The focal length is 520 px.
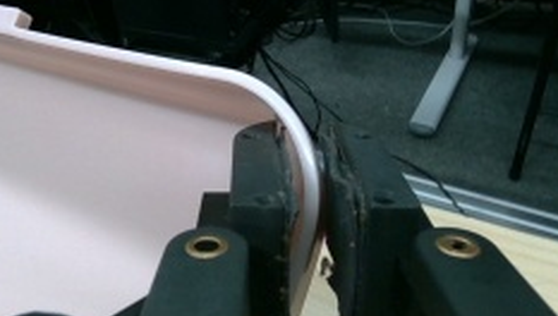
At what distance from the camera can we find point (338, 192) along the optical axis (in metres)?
0.090

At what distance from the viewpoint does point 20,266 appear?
0.554 feet

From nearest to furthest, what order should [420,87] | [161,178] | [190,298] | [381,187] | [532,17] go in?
[190,298] < [381,187] < [161,178] < [420,87] < [532,17]

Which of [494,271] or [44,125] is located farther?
[44,125]

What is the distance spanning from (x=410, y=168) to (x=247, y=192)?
1250 mm

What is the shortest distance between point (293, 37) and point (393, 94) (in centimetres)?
47.3

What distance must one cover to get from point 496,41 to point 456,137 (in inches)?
19.69

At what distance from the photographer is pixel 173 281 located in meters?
0.064

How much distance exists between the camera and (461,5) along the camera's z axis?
1.458 metres

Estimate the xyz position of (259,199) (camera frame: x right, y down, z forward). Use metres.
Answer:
(-0.003, 0.006, 0.080)

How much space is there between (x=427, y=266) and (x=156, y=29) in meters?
1.678

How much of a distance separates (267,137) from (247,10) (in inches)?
66.95

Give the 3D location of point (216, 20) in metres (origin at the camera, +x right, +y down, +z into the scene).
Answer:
(-0.191, -0.422, 1.568)

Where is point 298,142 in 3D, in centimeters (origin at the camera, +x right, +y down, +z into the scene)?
(0.4, -0.3, 10.2)

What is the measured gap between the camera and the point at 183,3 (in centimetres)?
153.0

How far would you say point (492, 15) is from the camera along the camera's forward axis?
168.8 cm

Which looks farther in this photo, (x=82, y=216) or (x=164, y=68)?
(x=82, y=216)

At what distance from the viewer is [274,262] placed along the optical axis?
3.13 inches

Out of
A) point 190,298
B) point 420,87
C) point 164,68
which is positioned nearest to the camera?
point 190,298

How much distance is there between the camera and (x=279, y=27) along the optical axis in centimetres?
186.1

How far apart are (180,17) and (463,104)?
86.8cm

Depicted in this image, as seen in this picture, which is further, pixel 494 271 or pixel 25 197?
pixel 25 197

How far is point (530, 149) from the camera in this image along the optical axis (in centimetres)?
130.1
